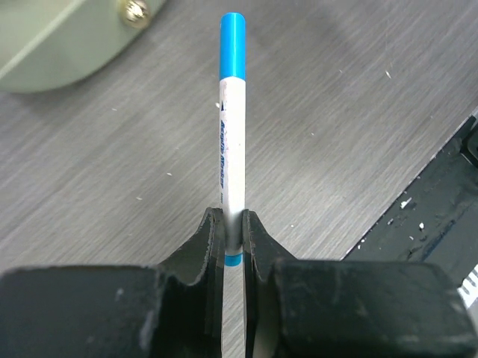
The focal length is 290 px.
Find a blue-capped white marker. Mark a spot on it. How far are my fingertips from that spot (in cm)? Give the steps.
Where the fingertips would meet: pixel (233, 216), depth ≈ 14.9 cm
Blue-capped white marker: pixel (233, 22), depth ≈ 13.7 cm
Forward = object depth − fingertip depth = 13.7 − 14.9 = -1.2 cm
Right of the fingertips ≈ 0.0 cm
Down from the fingertips ≈ -9.3 cm
Total distance = √(forward² + right² + down²) = √((-1.2)² + 0.0² + (-9.3)²) = 9.4 cm
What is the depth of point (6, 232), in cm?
24.5
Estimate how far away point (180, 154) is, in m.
0.27
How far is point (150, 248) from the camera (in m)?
0.26
